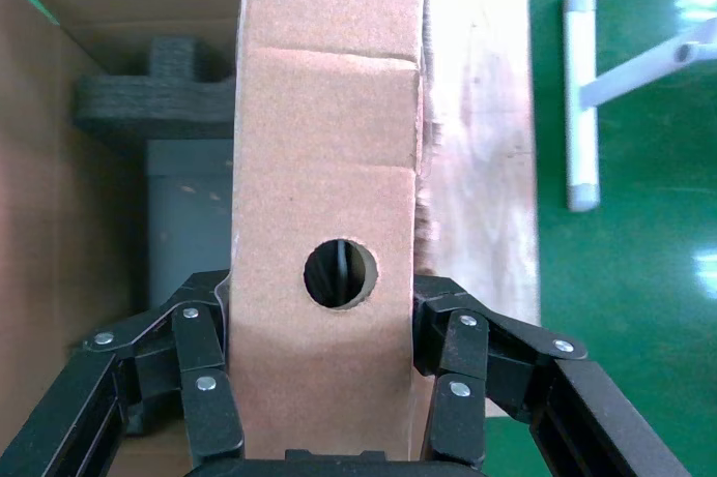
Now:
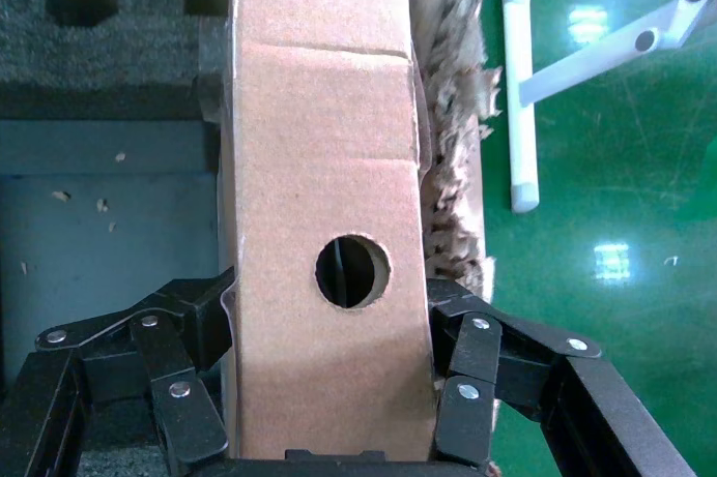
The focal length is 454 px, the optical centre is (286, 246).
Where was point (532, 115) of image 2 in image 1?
[593, 118]
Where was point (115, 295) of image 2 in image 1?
[222, 258]
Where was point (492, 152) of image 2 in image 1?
[550, 153]
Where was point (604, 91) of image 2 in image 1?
[676, 92]
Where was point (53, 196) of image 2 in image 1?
[183, 189]
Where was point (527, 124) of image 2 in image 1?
[588, 127]
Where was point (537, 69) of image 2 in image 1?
[600, 73]
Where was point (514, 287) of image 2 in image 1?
[570, 282]
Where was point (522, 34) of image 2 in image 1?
[585, 40]
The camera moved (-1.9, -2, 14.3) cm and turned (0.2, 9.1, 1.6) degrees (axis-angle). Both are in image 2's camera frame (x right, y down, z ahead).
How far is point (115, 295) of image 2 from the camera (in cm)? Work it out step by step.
Same point in image 1: (222, 258)
Lens distortion: small
Without the rotation = (222, 258) rotated by (-0.2, -9.1, -1.6) degrees = (147, 263)
Parallax in x = 147 − 115 = 32 px
Pixels from centre = 147 − 286 = -139 px
Depth = (focal length × move right − pixels from centre × move ahead) ÷ parallax = (454 × (-1.9) − (-139) × 14.3) ÷ 32 = (-862.6 − (-1987.7)) ÷ 32 = 1125.1 ÷ 32 = 35.2 cm
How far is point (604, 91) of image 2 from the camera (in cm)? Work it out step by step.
Same point in image 1: (676, 92)
Lens distortion: small
Without the rotation = (676, 92) rotated by (-0.2, -9.1, -1.6) degrees = (561, 102)
Parallax in x = 561 − 604 = -43 px
Pixels from centre = 561 − 286 = 275 px
Depth = (focal length × move right − pixels from centre × move ahead) ÷ parallax = (454 × (-1.9) − 275 × 14.3) ÷ (-43) = (-862.6 − 3932.5) ÷ (-43) = -4795.1 ÷ (-43) = 111.5 cm
